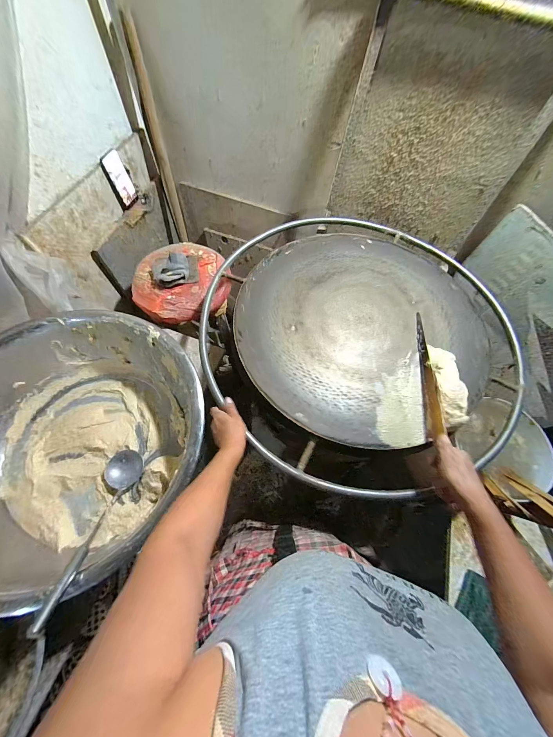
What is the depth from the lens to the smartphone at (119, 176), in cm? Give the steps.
Opposite edges: (106, 152), (132, 206)
Actual span parallel to the image plane: about 20.4 cm
Span in the image = sqrt((132 - 106)^2 + (206 - 152)^2) = 60 px
Focal length: about 270 px
Distance from the camera = focal length * actual span / span in the image = 270 * 20.4 / 60 = 91.8 cm
